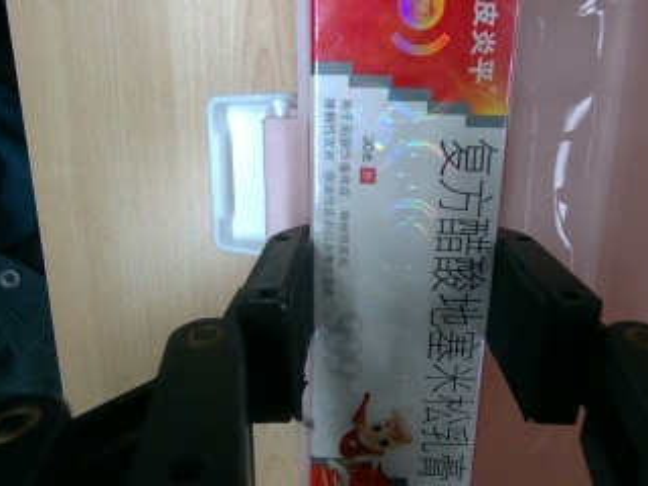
1. How far off is the red-and-white carton at <408, 233> from whoever took this picture? Use a full sentence.
The red-and-white carton at <408, 233> is at a depth of 9.3 centimeters.
2. Need depth of the spot at <173, 227> from the camera. Use a full sentence.
From where the picture was taken, the spot at <173, 227> is about 24.5 centimeters away.
3. Of the two, the spot at <456, 237> and the spot at <77, 349>, which is closest to the camera? Use a full sentence.
Comparing how far the spot at <456, 237> and the spot at <77, 349> are from the camera, the nearer is the spot at <456, 237>.
4. Nearer to camera: the spot at <361, 359>, or the spot at <187, 278>? Use a full sentence.
Comparing the spot at <361, 359> and the spot at <187, 278>, the smaller distance from the camera belongs to the spot at <361, 359>.
